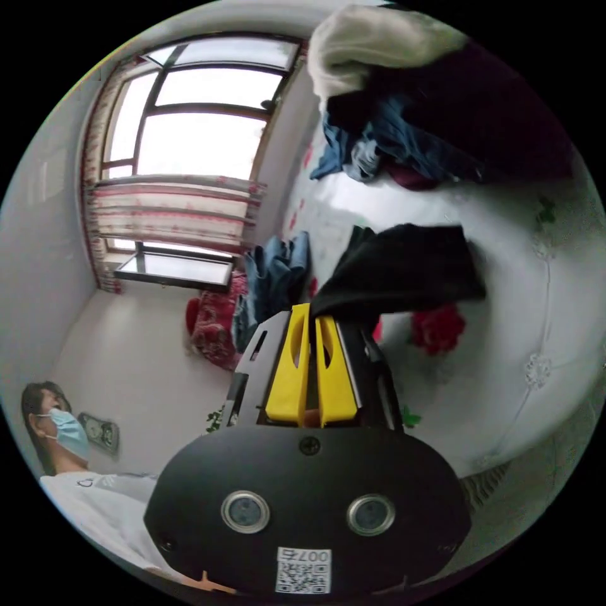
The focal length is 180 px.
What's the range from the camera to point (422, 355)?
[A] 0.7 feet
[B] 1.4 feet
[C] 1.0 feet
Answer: [A] 0.7 feet
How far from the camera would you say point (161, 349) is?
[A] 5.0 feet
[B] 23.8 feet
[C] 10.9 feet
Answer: [A] 5.0 feet
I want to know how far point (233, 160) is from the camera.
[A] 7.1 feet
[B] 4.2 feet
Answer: [B] 4.2 feet
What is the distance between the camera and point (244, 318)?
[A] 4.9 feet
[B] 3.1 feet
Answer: [B] 3.1 feet
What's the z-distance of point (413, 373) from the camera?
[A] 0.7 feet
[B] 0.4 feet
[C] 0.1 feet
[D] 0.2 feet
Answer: [A] 0.7 feet
